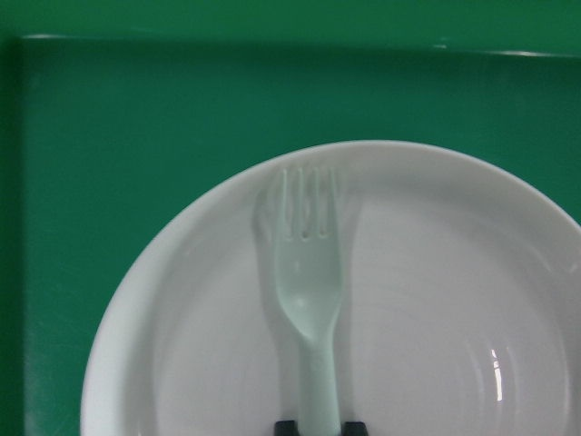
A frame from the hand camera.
Prompt: Could you work out the distance between the surface at column 227, row 18 and the surface at column 24, row 140? Answer in cm. Leave out the unit.
Response: 8.6

Prompt: Could you estimate how far the surface at column 536, row 376 is from the camera? Answer in cm. Leave out the unit.
Response: 15.6

Prompt: distance between the surface at column 150, row 14 and the surface at column 279, row 319? Answer in cm. Leave out the unit.
Response: 11.3

Prompt: Camera-to-surface at column 279, row 319 range? Answer in cm. Leave out the unit.
Response: 15.1

Prompt: distance camera the surface at column 52, row 353
Answer in cm. Leave out the unit.
Response: 15.6

